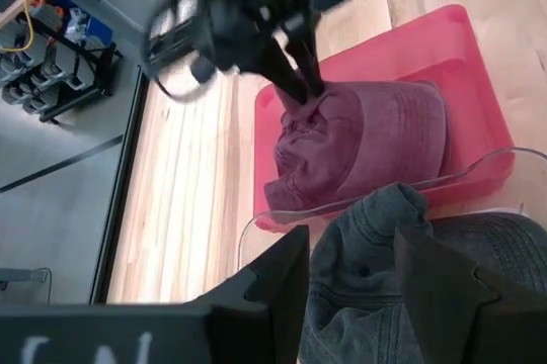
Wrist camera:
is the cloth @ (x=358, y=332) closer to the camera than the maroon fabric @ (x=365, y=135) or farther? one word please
closer

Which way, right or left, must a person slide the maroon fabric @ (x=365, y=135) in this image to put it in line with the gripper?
left

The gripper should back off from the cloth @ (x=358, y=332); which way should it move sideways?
left

